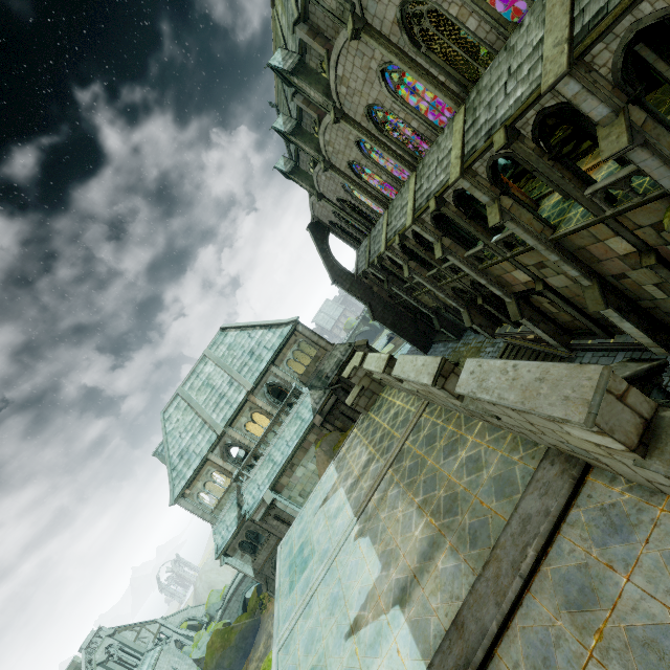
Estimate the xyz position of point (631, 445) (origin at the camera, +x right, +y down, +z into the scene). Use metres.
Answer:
(3.05, 1.14, 3.45)

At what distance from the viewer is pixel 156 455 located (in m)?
38.2

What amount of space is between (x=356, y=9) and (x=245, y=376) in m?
25.5

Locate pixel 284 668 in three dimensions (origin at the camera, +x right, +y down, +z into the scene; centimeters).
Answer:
(-133, 873, 877)

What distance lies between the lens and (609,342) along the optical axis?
20000 mm

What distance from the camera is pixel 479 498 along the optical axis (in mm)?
6352

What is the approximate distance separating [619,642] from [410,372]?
17.7ft

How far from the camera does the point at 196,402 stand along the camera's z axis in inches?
1224

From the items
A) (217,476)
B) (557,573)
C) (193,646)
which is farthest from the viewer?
(193,646)

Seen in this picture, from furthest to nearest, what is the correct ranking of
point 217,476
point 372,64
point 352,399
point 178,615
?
point 178,615
point 217,476
point 372,64
point 352,399

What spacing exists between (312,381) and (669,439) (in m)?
27.5

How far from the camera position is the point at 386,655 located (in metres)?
6.09

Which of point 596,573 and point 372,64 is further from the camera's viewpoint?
point 372,64

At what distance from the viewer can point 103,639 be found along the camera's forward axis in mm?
40312

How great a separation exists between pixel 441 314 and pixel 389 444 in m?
25.4

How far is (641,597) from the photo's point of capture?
3691 millimetres

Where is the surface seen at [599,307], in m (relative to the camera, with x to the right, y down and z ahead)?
(13.12, -1.38, 16.62)

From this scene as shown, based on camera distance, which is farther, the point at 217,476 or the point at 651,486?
the point at 217,476

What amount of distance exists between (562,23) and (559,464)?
12482mm

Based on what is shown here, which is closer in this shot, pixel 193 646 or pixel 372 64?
pixel 372 64

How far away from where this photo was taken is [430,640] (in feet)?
18.0

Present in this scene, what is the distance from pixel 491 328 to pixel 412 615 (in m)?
26.1

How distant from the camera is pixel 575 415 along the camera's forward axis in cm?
353
